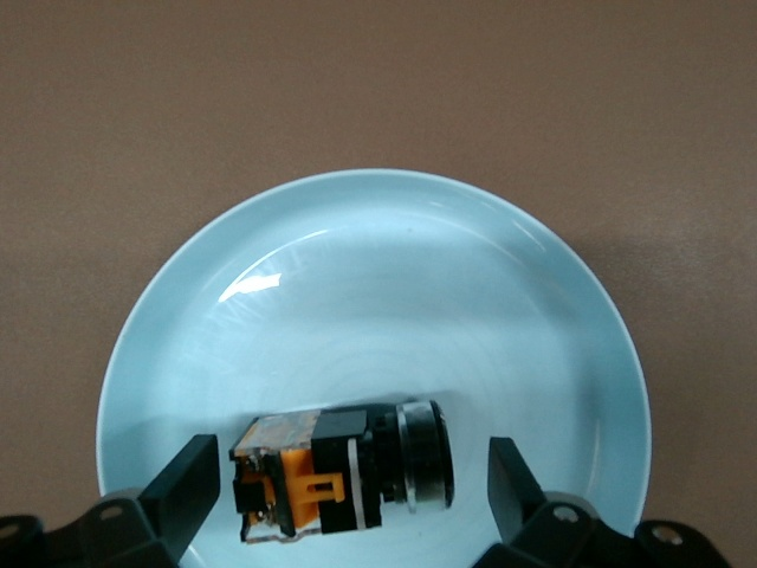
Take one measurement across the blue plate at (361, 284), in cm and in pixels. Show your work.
True size ≈ 17.7 cm
Edge pixels: (108, 368), (639, 368)
Apparent size = 639 - 108 = 531 px
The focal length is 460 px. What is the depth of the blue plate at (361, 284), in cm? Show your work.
Distance = focal length * true size / apparent size = 460 * 17.7 / 531 = 15.3 cm
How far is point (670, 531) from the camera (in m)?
0.096
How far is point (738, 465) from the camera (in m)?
0.175
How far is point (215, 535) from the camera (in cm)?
16.6
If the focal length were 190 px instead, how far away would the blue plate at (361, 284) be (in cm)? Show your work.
Distance = focal length * true size / apparent size = 190 * 17.7 / 531 = 6.3 cm
